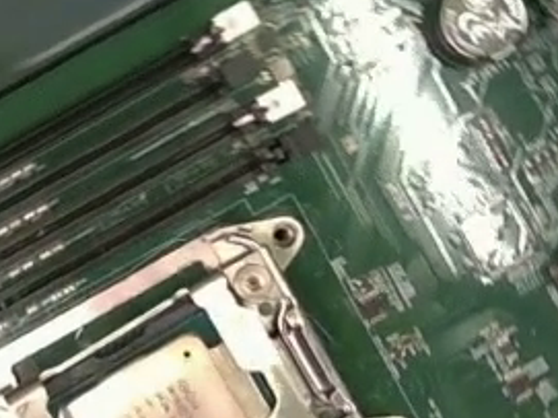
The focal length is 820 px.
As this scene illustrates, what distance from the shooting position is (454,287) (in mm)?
210

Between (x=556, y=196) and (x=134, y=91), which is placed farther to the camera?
(x=556, y=196)

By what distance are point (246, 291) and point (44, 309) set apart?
0.049m

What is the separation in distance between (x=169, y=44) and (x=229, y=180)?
0.036m

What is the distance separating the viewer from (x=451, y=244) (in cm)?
21.0

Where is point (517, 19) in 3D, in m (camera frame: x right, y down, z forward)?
(0.056, -0.045, 0.204)

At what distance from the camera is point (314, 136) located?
0.609 feet

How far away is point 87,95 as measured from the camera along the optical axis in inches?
7.52

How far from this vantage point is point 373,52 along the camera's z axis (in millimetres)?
204

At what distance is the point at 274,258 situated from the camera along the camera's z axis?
0.201 m

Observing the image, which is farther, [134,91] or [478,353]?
[478,353]

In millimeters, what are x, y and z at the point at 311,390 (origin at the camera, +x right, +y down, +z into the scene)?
(7, 43, 200)

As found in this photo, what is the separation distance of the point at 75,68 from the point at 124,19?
0.017 m

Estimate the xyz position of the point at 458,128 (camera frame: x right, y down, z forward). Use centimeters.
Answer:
(4.3, -2.0, 20.9)

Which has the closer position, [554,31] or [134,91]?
[134,91]

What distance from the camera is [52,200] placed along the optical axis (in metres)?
0.191

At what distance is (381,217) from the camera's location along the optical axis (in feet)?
0.677

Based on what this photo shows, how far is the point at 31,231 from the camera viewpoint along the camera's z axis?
0.622ft

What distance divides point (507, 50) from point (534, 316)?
65 mm

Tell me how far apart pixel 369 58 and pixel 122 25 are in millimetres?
61

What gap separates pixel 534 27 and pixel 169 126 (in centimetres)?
9.3
